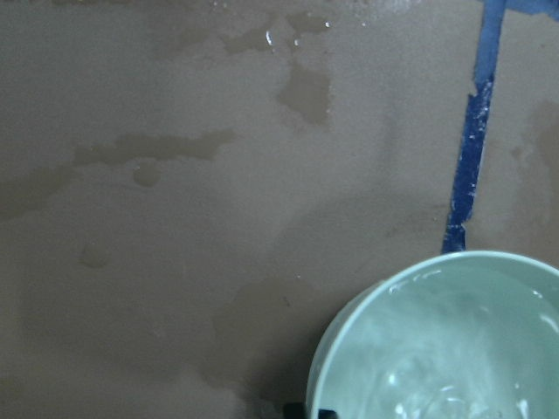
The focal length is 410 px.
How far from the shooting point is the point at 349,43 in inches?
6.65

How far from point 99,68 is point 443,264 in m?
0.156

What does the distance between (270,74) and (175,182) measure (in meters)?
0.058

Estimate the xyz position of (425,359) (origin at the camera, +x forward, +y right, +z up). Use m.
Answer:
(0.166, 0.059, -0.060)

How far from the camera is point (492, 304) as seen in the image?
164mm

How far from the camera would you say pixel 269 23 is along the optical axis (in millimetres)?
166

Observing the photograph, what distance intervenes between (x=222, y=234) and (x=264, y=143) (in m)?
0.041

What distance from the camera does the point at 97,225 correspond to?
159mm

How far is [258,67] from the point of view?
0.542ft

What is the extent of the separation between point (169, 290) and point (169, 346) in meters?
0.022

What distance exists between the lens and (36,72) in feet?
0.516

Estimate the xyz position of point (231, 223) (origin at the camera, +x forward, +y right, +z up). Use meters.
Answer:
(0.164, -0.020, -0.005)

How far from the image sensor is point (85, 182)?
0.520 feet

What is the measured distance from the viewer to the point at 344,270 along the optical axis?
0.168 m

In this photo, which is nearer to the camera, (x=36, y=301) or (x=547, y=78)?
(x=36, y=301)

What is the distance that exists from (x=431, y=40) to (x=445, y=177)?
2.31 inches

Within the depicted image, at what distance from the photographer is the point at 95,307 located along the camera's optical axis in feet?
0.520

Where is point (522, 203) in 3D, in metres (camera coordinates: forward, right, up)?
(0.175, 0.105, 0.003)

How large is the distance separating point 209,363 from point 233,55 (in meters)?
0.124
